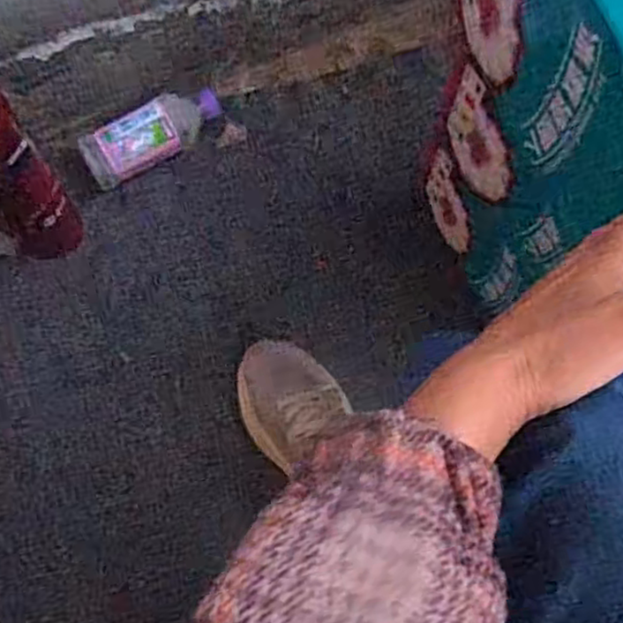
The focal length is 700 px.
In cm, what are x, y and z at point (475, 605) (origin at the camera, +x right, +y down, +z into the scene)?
(5.3, 9.6, 22.1)

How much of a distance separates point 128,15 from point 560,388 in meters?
0.60

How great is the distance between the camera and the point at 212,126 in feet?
2.68

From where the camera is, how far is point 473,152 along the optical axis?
2.068ft

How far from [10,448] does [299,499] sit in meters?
0.64

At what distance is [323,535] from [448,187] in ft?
1.87

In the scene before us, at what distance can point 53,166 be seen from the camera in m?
0.75

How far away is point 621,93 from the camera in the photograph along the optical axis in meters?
0.38

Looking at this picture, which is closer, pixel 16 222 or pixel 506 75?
pixel 506 75

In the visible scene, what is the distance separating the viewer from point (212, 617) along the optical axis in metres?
0.22

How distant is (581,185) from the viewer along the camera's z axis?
440mm

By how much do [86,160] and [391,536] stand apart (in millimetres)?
660

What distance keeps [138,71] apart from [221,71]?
0.10 m

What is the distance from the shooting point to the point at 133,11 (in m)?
0.70

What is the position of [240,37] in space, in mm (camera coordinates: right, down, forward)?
(-78, -297, 783)

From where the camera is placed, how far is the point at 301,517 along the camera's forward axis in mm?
229

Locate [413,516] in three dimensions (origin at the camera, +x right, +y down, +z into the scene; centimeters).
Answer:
(3.3, 6.7, 22.4)

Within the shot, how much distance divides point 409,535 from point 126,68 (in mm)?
652

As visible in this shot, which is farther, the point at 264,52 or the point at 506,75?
the point at 264,52

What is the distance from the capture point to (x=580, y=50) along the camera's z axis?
0.40m
